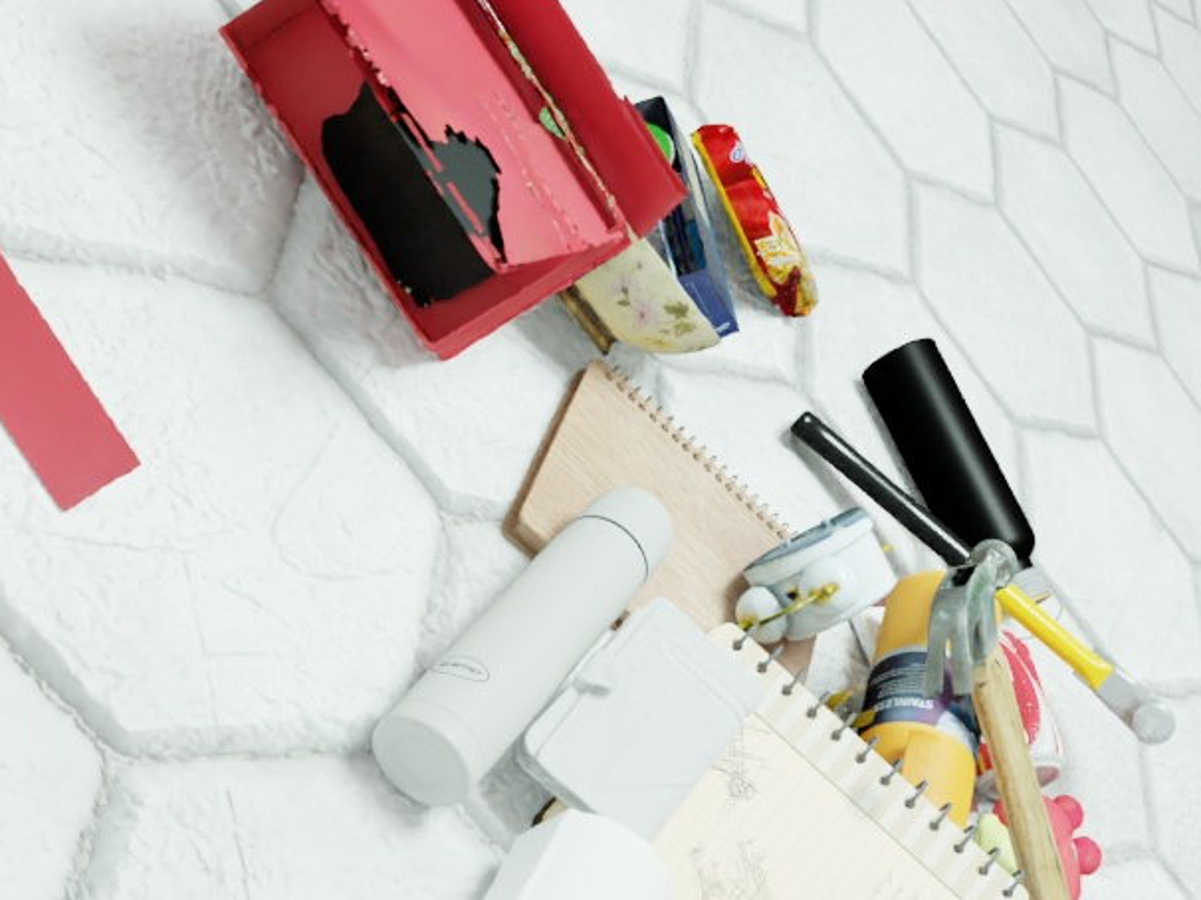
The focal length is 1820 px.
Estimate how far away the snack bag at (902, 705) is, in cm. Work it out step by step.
Opposite edges: (909, 576), (965, 828)
Actual size across the view ≈ 16.9 cm
Size in pixels = √((965 − 909)² + (828 − 576)²) = 258 px
Distance = focal length × actual size ÷ size in pixels = 1820 × 16.9 ÷ 258 = 119.2 cm
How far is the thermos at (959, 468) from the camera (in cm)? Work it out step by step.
Opposite edges: (905, 342), (1026, 569)
Actual size across the view ≈ 18.8 cm
Size in pixels = √((1026 − 905)² + (569 − 342)²) = 257 px
Distance = focal length × actual size ÷ size in pixels = 1820 × 18.8 ÷ 257 = 133.1 cm
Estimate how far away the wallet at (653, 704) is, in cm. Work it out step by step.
Opposite edges: (706, 635), (563, 803)
Actual size across the view ≈ 10.9 cm
Size in pixels = √((706 − 563)² + (803 − 635)²) = 221 px
Distance = focal length × actual size ÷ size in pixels = 1820 × 10.9 ÷ 221 = 89.8 cm
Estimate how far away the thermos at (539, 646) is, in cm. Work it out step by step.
Opposite edges: (658, 499), (396, 790)
Actual size across the view ≈ 19.6 cm
Size in pixels = √((658 − 396)² + (790 − 499)²) = 392 px
Distance = focal length × actual size ÷ size in pixels = 1820 × 19.6 ÷ 392 = 91.0 cm
